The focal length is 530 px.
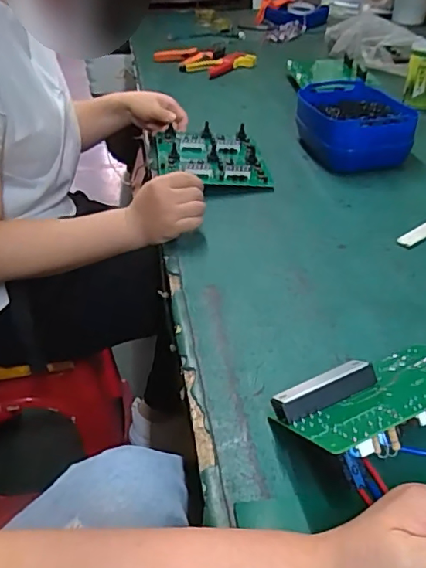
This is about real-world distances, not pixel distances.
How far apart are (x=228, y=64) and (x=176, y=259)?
84.8 cm

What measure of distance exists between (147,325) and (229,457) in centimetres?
48.3

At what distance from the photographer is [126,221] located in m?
0.672

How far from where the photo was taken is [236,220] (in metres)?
0.732

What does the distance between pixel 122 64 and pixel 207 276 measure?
1.641 metres

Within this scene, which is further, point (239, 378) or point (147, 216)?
point (147, 216)

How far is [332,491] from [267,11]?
5.741 ft

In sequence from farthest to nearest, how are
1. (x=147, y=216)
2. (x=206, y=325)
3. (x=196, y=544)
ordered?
(x=147, y=216)
(x=206, y=325)
(x=196, y=544)

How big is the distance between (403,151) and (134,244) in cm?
46.2

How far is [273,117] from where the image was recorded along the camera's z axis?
3.736 feet

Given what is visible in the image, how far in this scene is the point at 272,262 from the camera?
642 mm

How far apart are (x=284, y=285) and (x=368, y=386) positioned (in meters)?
0.213

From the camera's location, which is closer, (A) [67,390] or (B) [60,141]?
(B) [60,141]

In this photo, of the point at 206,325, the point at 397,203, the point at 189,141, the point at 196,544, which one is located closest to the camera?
the point at 196,544

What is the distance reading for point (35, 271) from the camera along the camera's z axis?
26.72 inches

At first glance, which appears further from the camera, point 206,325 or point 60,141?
point 60,141

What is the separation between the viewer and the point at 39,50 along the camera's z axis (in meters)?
0.777

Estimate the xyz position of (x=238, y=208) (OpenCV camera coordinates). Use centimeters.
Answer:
(3.7, -10.7, 75.9)

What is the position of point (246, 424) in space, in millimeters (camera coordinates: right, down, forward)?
(29, 121, 441)

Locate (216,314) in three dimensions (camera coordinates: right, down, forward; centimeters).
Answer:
(0.4, 3.3, 56.4)

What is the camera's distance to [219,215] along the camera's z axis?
2.434 ft

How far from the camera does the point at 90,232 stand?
2.199ft

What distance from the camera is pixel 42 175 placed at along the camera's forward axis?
2.489 feet
